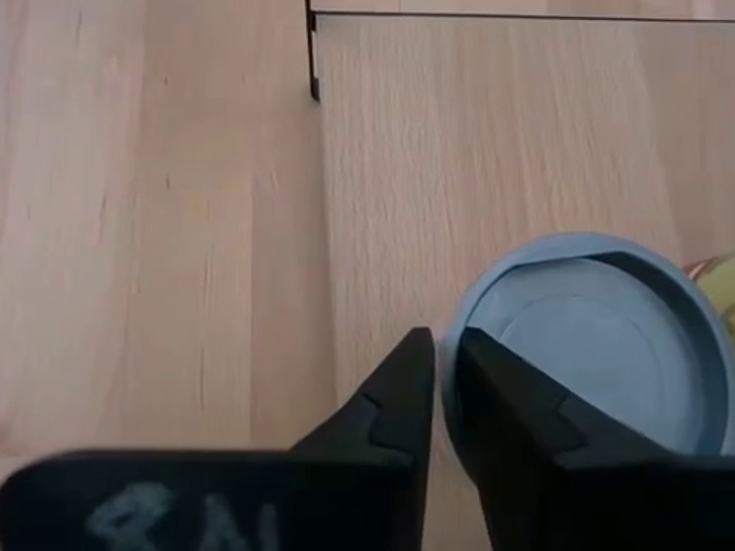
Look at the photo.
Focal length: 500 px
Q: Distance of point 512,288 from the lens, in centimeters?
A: 10.7
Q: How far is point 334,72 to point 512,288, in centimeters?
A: 9.8
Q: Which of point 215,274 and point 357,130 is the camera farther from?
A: point 215,274
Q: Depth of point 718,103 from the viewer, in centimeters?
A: 17.5
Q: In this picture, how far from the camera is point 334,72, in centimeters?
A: 16.2
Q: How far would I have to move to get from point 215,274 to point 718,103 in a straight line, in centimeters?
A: 19.7
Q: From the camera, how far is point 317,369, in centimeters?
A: 17.7
